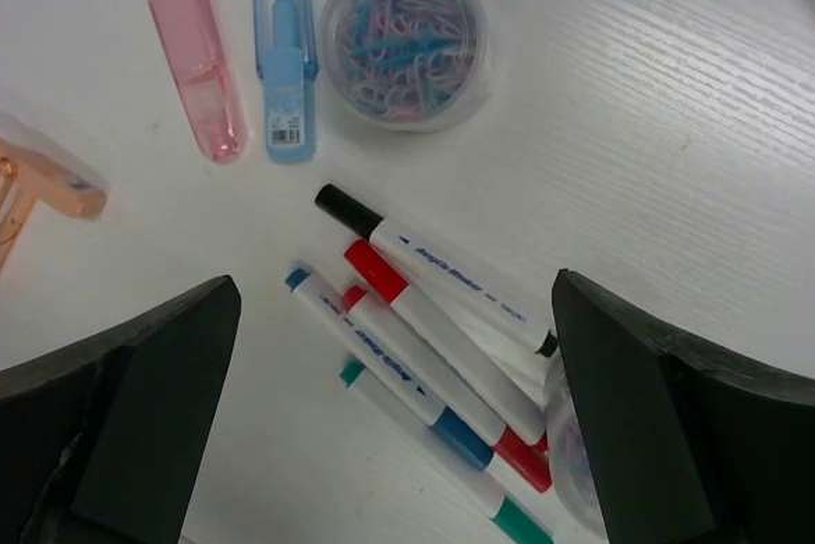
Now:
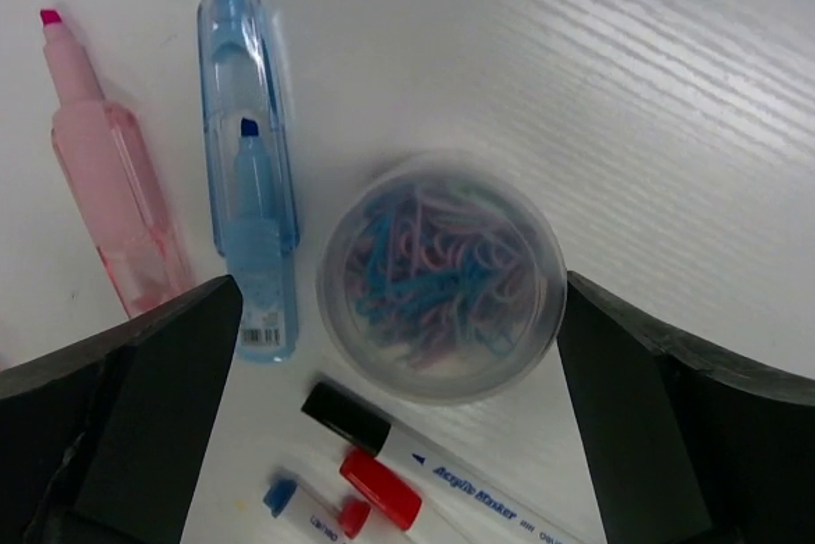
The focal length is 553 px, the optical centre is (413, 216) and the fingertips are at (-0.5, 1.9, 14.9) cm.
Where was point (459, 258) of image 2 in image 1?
[417, 26]
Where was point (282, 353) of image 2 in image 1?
[301, 150]
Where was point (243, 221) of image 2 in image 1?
[276, 50]
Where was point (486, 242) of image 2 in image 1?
[438, 21]
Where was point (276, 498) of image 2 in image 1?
[295, 278]
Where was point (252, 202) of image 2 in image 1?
[284, 36]
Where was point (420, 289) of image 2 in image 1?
[390, 49]
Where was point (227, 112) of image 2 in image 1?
out of view
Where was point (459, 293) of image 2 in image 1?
[418, 54]
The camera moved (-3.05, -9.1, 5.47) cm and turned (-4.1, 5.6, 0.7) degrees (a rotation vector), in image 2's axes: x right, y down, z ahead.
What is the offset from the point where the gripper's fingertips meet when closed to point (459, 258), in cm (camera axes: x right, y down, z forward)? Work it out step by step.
Match in image 1: (417, 26)
Lens distortion: small
Corrected for the turn = (417, 26) rotated by (4.1, -5.6, -0.7) degrees = (359, -20)
Parallax in y = -20 - 258 = -278 px
Pixels from centre = -20 - 216 = -236 px
Depth = (focal length * move down - pixels from centre * move ahead) / parallax = (553 * (-9.1) - (-236) * 5.47) / (-278) = (-5032.3 - (-1290.92)) / (-278) = -3741.38 / (-278) = 13.5 cm
Right of the camera = (x - centre x) * depth / focal length = (459 - 413) * 13.5 / 553 = 1.1 cm
Down from the camera = (y - centre y) * depth / focal length = (258 - 216) * 13.5 / 553 = 1.0 cm
Offset = (right, down, depth) - fingertips = (1.1, 1.0, 13.5) - (-0.5, 1.9, 14.9) = (1.6, -0.9, -1.4) cm
Would closing now pinch that exact spot? maybe
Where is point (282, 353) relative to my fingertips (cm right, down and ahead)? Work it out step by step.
Match in image 1: (301, 150)
Lens distortion: small
Corrected for the turn = (301, 150) rotated by (4.1, -5.6, -0.7) degrees = (241, 109)
Parallax in y = 109 - 353 = -244 px
Pixels from centre = 109 - 216 = -107 px
Depth = (focal length * move down - pixels from centre * move ahead) / parallax = (553 * (-9.1) - (-107) * 5.47) / (-244) = (-5032.3 - (-585.29)) / (-244) = -4447.01 / (-244) = 18.2 cm
Right of the camera = (x - centre x) * depth / focal length = (282 - 413) * 18.2 / 553 = -4.3 cm
Down from the camera = (y - centre y) * depth / focal length = (353 - 216) * 18.2 / 553 = 4.5 cm
Offset = (right, down, depth) - fingertips = (-4.3, 4.5, 18.2) - (-0.5, 1.9, 14.9) = (-3.8, 2.6, 3.3) cm
Would closing now pinch that exact spot? no
